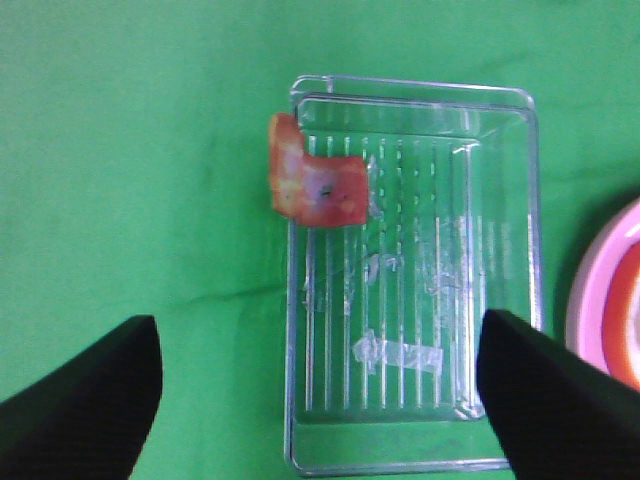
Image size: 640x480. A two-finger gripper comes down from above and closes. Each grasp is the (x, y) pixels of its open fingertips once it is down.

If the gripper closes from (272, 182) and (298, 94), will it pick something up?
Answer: No

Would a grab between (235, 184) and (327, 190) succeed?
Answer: Yes

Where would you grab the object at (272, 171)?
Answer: [[240, 169], [325, 173]]

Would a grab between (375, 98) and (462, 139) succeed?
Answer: No

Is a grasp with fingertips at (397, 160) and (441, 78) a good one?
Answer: Yes

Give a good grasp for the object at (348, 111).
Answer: [[444, 93], [449, 146]]

